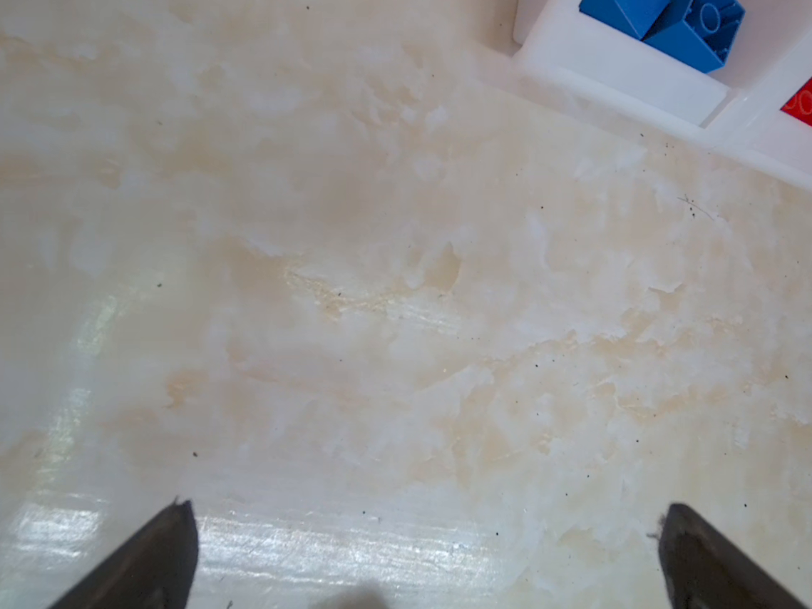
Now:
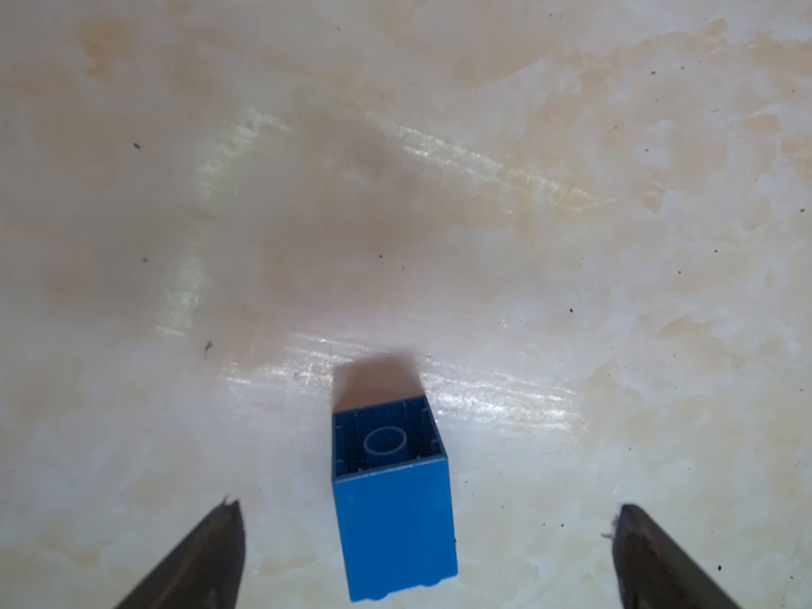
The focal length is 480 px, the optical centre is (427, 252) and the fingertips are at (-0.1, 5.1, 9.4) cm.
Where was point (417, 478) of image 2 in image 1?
out of view
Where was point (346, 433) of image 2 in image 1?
out of view
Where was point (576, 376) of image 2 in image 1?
[503, 585]
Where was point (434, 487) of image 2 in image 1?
out of view
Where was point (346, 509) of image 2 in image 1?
out of view
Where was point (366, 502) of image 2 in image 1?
out of view
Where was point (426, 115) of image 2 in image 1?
[396, 408]
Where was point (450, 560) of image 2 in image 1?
out of view
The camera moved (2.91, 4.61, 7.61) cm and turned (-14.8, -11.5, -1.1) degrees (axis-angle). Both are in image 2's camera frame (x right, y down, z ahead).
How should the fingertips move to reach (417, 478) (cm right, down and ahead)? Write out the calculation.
In image 1: out of view, so can't triangulate
Depth ≈ 13.0 cm
Right of the camera ≈ -0.3 cm
Down from the camera ≈ 5.7 cm
Offset = (right, down, depth) − fingertips = (-0.3, 5.7, 13.0) − (-0.1, 5.1, 9.4) = (-0.2, 0.6, 3.6) cm
Between the fingers? no
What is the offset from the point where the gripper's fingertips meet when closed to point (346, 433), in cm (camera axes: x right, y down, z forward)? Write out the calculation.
In image 1: out of view, so can't triangulate
Depth ≈ 15.1 cm
Right of the camera ≈ -2.6 cm
Down from the camera ≈ 5.3 cm
Offset = (right, down, depth) − fingertips = (-2.6, 5.3, 15.1) − (-0.1, 5.1, 9.4) = (-2.5, 0.2, 5.7) cm
Between the fingers? no
